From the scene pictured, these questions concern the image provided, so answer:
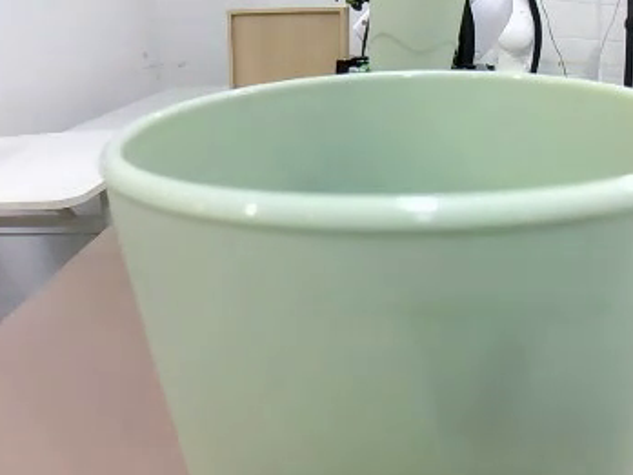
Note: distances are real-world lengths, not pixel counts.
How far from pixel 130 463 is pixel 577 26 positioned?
11.073 ft

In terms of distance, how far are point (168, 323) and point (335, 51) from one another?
2.300 metres

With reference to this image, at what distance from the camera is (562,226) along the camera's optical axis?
0.053 meters

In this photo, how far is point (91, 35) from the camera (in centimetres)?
279.4

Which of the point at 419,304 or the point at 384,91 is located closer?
the point at 419,304

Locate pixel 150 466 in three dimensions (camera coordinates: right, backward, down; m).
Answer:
(-0.109, -0.400, 0.146)

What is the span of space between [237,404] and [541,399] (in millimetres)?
32

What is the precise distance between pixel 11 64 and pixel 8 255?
682mm

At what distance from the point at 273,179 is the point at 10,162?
138.5 cm

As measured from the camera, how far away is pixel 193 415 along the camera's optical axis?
7.5cm

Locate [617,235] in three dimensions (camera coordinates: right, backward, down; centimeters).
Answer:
(2.7, -5.5, 0.0)

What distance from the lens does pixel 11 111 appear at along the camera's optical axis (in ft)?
7.163

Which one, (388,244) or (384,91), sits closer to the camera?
(388,244)

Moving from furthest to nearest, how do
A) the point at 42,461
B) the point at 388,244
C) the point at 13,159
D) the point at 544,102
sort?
the point at 13,159, the point at 42,461, the point at 544,102, the point at 388,244

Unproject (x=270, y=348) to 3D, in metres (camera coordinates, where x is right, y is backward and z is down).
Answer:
(-0.004, -0.062, 0.011)

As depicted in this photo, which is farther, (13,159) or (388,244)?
(13,159)

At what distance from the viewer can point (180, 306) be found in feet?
0.218

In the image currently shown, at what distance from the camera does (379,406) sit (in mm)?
62

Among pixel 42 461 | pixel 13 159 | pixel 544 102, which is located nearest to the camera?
pixel 544 102

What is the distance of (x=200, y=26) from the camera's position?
11.818ft

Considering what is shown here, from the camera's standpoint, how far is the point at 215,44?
3.641 meters

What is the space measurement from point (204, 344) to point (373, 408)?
0.018 metres

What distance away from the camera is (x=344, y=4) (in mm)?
2279
